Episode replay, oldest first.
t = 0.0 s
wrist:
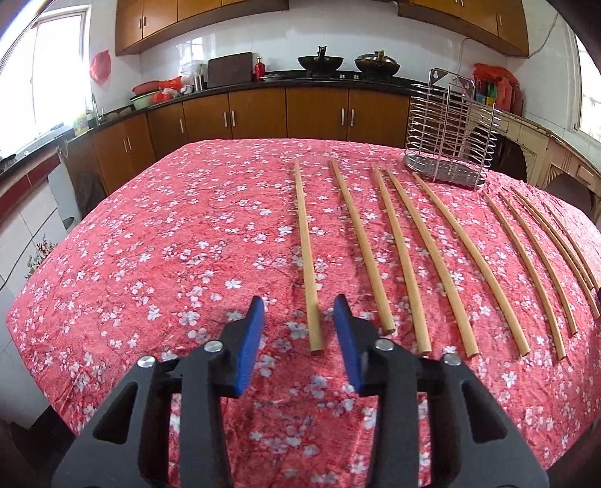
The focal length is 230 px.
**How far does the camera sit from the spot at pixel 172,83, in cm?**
149.2 cm

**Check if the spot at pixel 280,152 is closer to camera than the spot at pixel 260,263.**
no

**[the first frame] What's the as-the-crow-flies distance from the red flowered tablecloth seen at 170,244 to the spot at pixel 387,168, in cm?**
29.1 cm

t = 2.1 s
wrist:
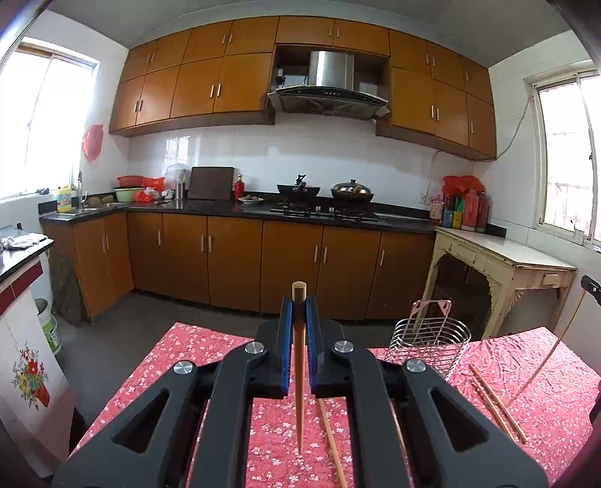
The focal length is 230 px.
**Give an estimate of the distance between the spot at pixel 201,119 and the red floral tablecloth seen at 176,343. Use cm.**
175.8 cm

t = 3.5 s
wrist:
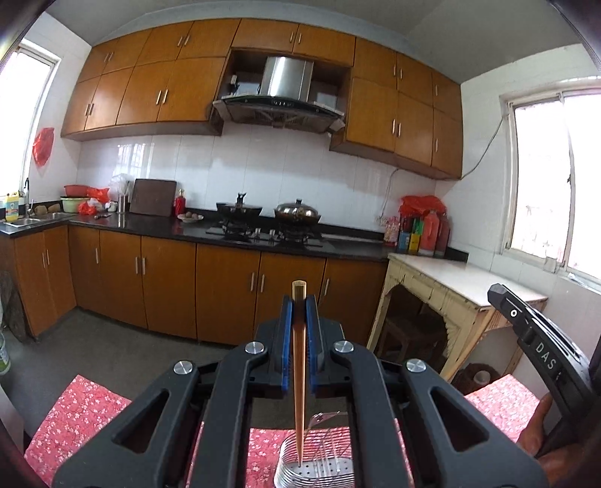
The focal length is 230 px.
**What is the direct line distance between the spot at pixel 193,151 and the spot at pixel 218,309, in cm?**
123.8 cm

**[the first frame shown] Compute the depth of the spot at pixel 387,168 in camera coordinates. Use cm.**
30.4 cm

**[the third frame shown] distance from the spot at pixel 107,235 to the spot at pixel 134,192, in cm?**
58.2 cm

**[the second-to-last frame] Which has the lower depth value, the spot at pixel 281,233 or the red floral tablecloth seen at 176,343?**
the red floral tablecloth seen at 176,343

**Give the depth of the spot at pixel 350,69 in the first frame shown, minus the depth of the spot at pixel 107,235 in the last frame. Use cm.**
29.3 cm

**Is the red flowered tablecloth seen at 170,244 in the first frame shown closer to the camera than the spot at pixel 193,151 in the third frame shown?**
yes

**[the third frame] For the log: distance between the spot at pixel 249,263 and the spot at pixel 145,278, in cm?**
69.3 cm

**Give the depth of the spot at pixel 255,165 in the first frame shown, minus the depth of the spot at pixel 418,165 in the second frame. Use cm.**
-150.9 cm

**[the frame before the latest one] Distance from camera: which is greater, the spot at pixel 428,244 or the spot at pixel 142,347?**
the spot at pixel 428,244

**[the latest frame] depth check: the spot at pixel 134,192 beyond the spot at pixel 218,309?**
yes

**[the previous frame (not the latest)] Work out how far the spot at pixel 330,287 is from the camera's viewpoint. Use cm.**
151.7 cm

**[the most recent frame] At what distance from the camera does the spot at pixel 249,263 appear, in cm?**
127.7 cm

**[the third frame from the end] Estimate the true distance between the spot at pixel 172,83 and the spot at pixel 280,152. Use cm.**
207.3 cm

